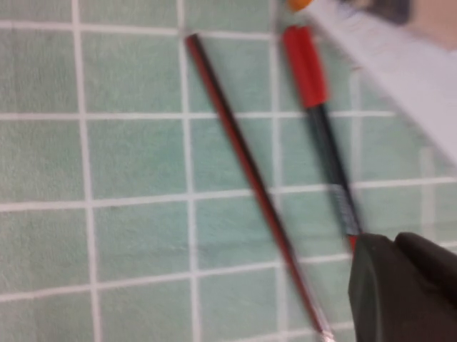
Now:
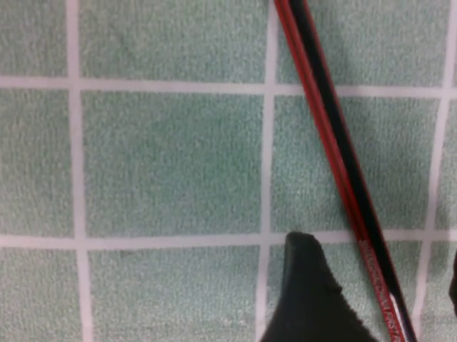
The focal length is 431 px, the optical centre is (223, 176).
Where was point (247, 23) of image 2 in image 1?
[171, 83]
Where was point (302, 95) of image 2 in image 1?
[204, 117]
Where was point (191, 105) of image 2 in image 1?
[145, 125]
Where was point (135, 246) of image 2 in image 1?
[118, 205]
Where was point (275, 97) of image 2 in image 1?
[189, 119]
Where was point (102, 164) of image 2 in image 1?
[98, 159]
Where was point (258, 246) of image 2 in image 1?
[187, 200]
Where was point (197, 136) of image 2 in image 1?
[149, 141]
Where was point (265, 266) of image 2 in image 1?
[192, 211]
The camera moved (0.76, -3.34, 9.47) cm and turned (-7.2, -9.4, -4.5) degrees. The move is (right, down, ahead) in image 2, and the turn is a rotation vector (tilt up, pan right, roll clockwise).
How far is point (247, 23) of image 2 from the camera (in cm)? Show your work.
In image 1: (171, 83)
Lens distortion: small
With the camera's turn undone = (171, 83) rotated by (7.2, 9.4, 4.5) degrees = (251, 24)
Disparity in x = 251 − 247 = 4 px, too small to triangulate
Depth by eye ≈ 10.4 cm
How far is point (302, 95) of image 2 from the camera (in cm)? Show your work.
In image 1: (204, 117)
Lens distortion: small
With the camera's turn undone = (204, 117) rotated by (7.2, 9.4, 4.5) degrees = (282, 61)
Disparity in y = 61 − 95 = -34 px
Pixels from centre = 61 − 176 = -115 px
Depth = (focal length × move down − pixels from centre × move ahead) ÷ disparity = (431 × (-3.34) − (-115) × 9.47) ÷ (-34) = (-1439.54 − (-1089.05)) ÷ (-34) = -350.49 ÷ (-34) = 10.3 cm
